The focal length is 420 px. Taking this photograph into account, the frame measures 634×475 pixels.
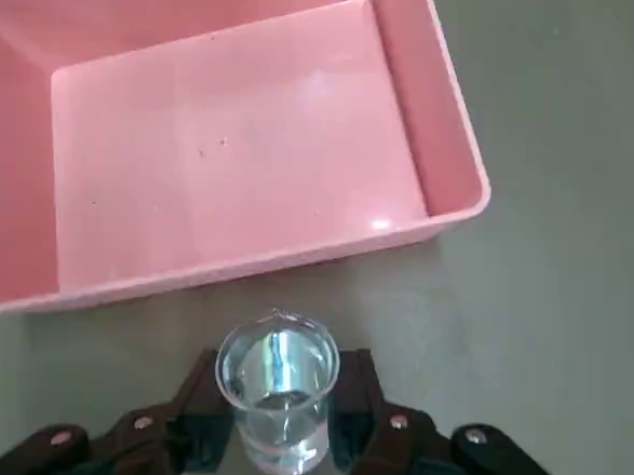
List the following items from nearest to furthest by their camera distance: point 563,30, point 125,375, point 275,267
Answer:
point 275,267 < point 125,375 < point 563,30

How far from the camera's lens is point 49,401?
318mm

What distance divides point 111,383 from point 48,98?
10.04 inches

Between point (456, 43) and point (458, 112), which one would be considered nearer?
point (458, 112)

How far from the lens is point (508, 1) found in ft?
1.160

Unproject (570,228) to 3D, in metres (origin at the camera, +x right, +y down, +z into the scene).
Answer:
(0.189, -0.007, 0.311)

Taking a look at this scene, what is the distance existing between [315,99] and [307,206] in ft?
0.305

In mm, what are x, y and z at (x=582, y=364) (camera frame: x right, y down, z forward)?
(186, 89, 292)

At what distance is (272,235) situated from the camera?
327 millimetres

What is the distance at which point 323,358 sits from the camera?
133 millimetres

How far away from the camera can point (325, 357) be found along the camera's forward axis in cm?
13.2

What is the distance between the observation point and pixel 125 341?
1.058 ft

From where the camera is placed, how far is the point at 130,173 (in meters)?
0.349

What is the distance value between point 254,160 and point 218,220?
0.057 metres

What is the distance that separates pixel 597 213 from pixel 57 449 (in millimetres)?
353

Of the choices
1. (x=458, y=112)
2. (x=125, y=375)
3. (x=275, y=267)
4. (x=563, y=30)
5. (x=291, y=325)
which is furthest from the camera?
(x=563, y=30)

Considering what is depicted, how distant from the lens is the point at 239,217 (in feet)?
1.091

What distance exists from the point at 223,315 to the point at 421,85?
221 mm

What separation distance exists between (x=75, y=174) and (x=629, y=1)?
48.5 cm

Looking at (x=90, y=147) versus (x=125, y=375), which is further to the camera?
(x=90, y=147)

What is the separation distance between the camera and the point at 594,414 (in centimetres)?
28.5

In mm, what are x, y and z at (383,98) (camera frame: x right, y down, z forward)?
(55, -114, 343)

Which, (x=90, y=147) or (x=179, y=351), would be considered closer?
(x=179, y=351)
